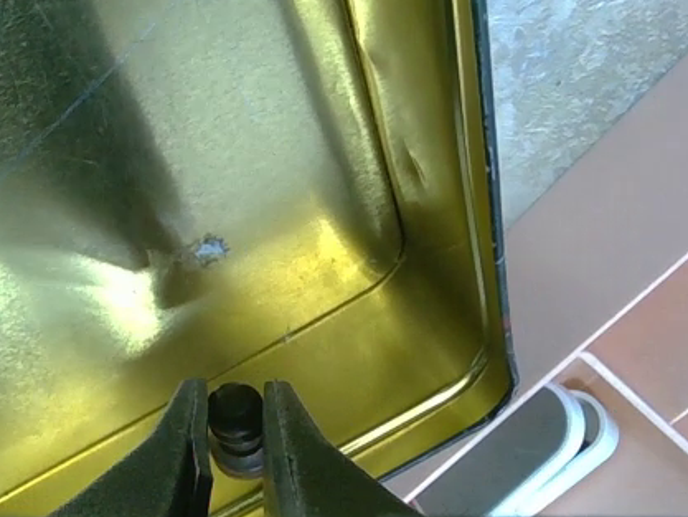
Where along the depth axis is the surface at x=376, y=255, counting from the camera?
19.3 centimeters
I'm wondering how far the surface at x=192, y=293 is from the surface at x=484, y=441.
10.6 centimeters
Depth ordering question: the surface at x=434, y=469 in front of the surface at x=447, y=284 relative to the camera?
no
